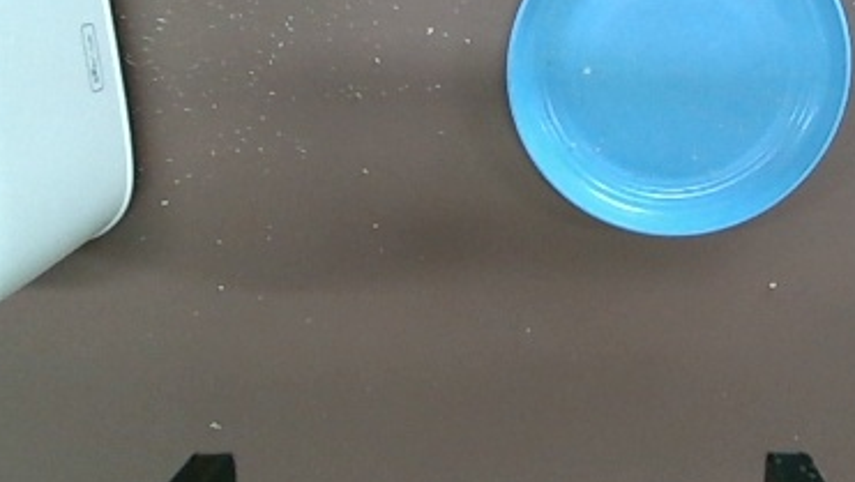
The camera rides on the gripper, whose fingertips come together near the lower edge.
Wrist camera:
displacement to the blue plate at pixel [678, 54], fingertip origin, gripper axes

79 mm right, 77 mm up and 372 mm forward.

